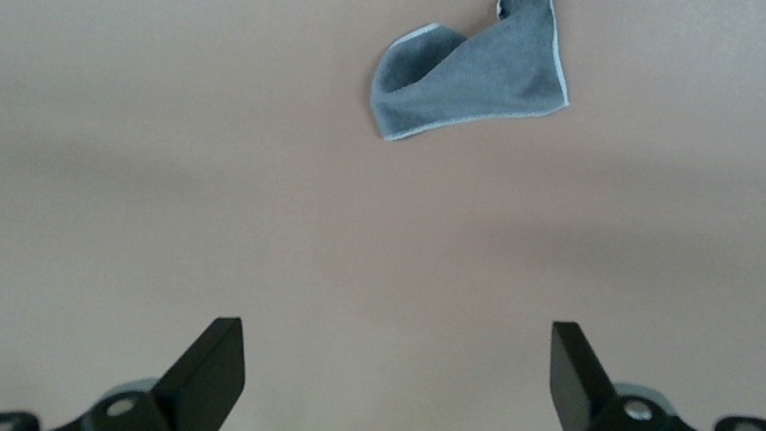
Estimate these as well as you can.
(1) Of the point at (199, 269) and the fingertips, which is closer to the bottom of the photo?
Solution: the fingertips
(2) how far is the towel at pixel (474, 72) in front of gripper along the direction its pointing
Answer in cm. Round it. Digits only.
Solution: 35
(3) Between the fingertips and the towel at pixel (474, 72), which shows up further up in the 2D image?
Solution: the towel at pixel (474, 72)
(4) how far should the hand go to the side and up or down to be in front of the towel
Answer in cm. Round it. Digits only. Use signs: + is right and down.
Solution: (5, -9)
